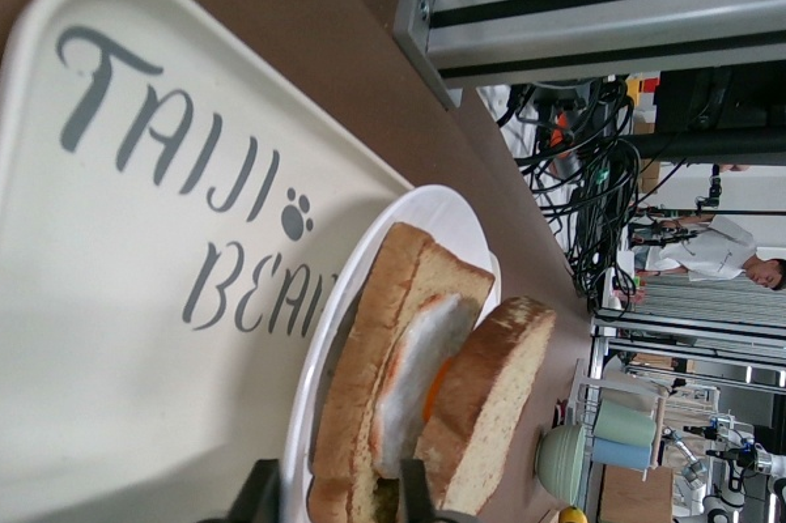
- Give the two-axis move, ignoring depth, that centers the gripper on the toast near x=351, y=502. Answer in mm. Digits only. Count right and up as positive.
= [2, -19]
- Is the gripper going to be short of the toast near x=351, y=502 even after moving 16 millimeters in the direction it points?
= yep
